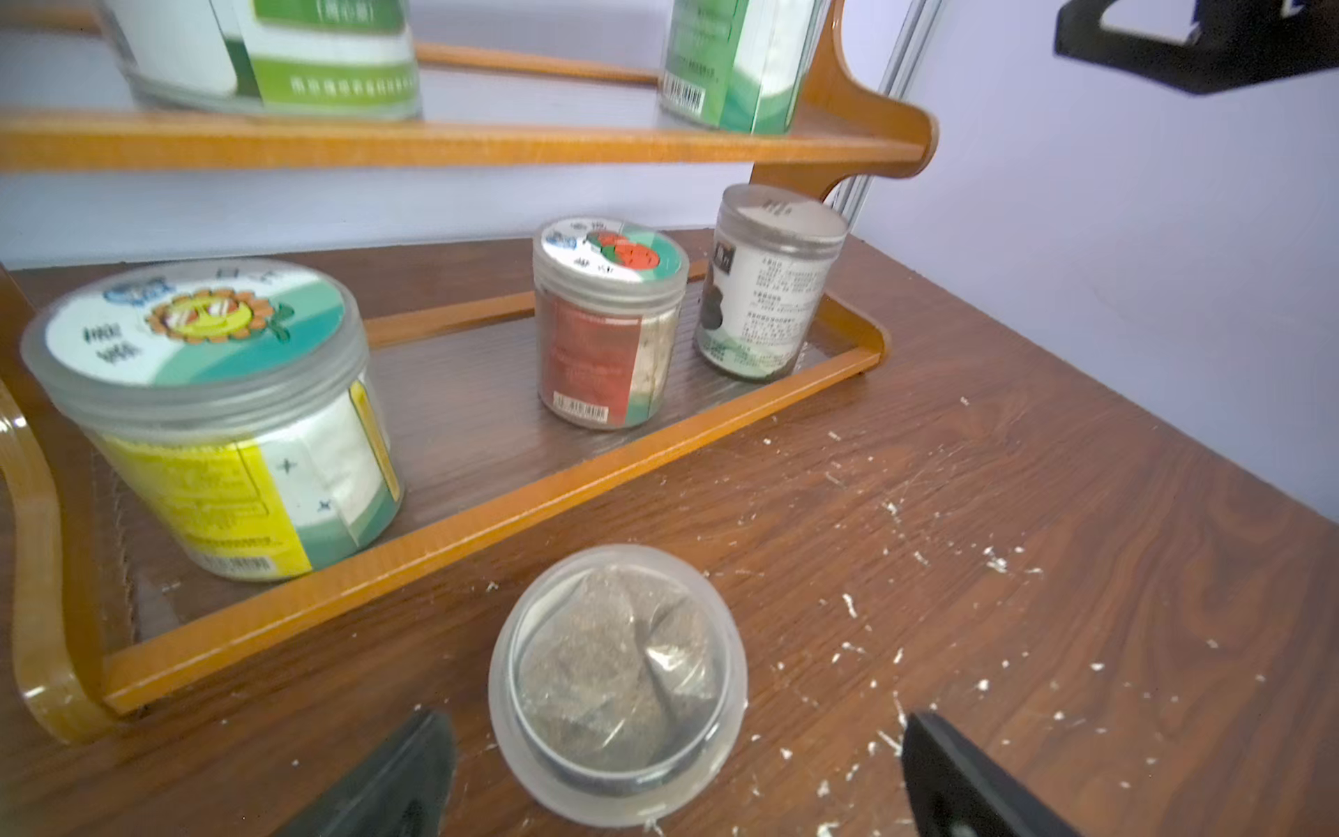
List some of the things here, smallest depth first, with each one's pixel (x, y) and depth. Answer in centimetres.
1. white labeled plastic jar: [314, 58], 13.6 cm
2. white labeled plastic jar: [236, 398], 14.1 cm
3. open clear plastic jar: [618, 685], 14.4 cm
4. white labeled plastic jar: [609, 293], 23.3 cm
5. green labeled plastic jar: [740, 65], 23.8 cm
6. white labeled plastic jar: [775, 251], 29.1 cm

